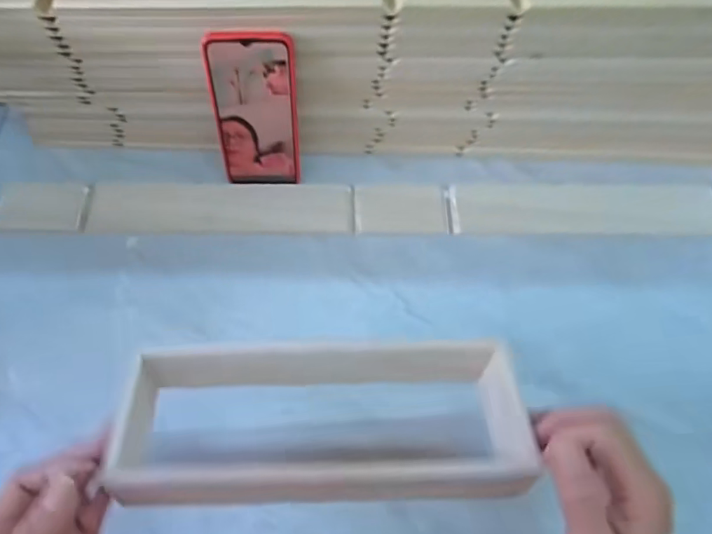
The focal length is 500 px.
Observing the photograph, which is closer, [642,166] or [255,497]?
[255,497]

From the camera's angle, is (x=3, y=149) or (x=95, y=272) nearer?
(x=95, y=272)

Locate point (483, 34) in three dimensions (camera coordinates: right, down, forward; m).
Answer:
(0.106, -0.195, 0.431)

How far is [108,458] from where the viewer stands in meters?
0.313

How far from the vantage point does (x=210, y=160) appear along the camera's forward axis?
1.783 ft

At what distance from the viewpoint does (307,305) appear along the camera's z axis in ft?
1.629

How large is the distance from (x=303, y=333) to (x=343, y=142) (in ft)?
0.690

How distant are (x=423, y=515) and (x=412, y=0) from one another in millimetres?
418

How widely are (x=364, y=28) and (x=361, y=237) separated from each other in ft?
0.632

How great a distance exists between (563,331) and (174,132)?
443mm

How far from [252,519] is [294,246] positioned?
0.835ft

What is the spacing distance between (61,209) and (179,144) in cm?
14.3

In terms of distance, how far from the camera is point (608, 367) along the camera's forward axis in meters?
0.475

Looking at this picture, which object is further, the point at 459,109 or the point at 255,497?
the point at 459,109

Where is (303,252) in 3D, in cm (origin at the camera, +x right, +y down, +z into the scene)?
(-5.5, -1.5, 51.3)

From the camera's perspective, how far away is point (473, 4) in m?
0.405

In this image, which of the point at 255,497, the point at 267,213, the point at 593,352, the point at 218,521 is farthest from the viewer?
the point at 267,213

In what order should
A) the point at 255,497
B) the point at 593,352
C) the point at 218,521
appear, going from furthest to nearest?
the point at 593,352
the point at 218,521
the point at 255,497

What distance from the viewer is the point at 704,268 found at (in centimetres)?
51.5

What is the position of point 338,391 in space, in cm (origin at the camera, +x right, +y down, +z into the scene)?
(-1.8, 11.7, 47.1)

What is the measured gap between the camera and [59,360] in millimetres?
454

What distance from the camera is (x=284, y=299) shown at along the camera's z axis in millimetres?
498

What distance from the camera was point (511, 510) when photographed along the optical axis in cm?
41.1
